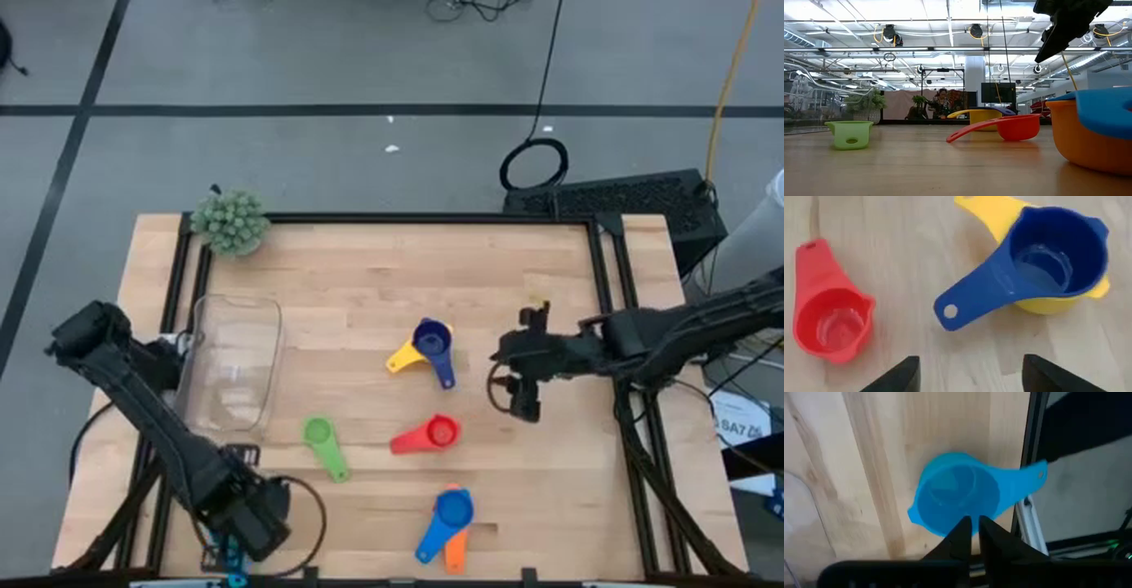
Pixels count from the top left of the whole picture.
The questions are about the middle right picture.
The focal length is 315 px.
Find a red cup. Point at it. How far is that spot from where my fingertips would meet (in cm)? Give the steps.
Where the fingertips would meet: pixel (970, 368), depth ~ 10.9 cm
Red cup: pixel (831, 322), depth ~ 25.7 cm
Forward = object depth - fingertip depth = 25.7 - 10.9 = 14.8 cm
Right of the fingertips ~ -10.0 cm
Down from the fingertips ~ -1.2 cm
Straight-line distance = sqrt(forward**2 + right**2 + down**2) = sqrt(14.8**2 + (-10.0)**2 + (-1.2)**2) = 17.9 cm
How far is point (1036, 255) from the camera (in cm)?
26.7
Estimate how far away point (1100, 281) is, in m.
0.218
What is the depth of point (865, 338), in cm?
24.2
